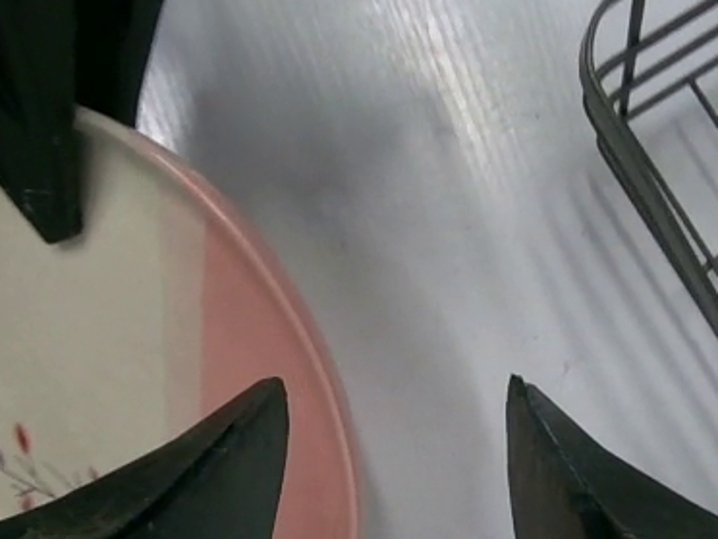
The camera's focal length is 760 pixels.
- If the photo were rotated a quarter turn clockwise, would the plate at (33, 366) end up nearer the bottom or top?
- Top.
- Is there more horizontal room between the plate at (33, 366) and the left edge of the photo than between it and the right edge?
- No.
